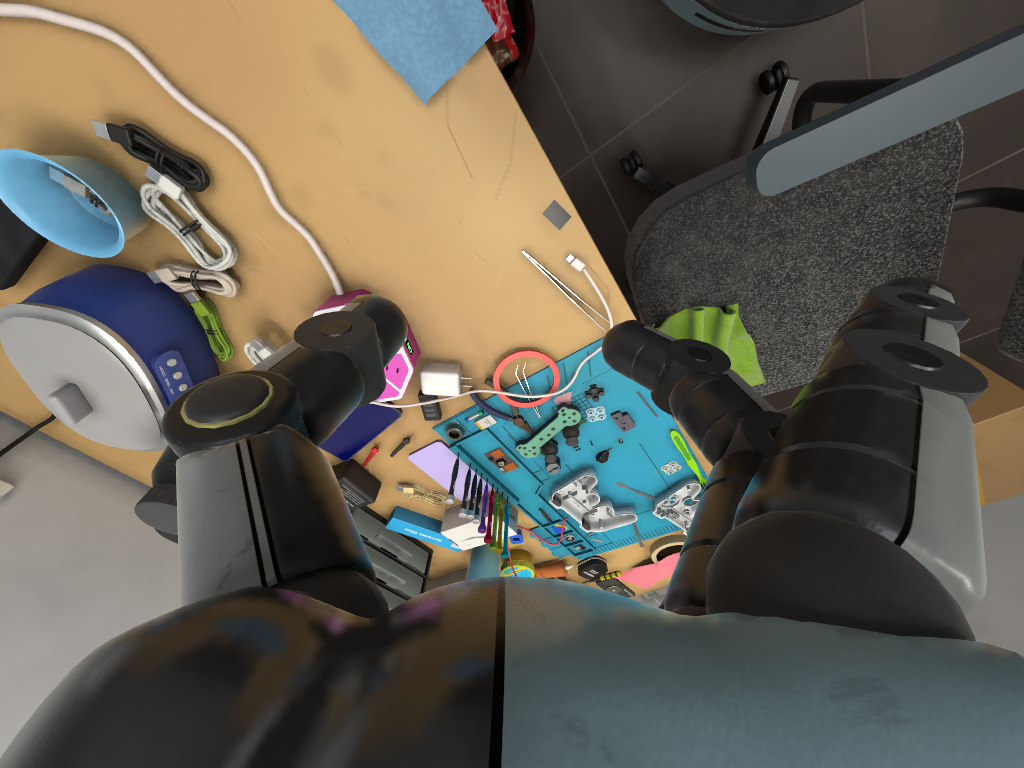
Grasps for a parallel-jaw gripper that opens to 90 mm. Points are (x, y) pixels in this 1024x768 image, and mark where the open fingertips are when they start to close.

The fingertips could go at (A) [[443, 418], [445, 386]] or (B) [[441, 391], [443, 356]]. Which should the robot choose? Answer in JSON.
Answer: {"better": "B", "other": "finger_hits_object"}

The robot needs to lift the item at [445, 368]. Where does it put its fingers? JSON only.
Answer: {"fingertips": [[449, 350], [451, 398]]}

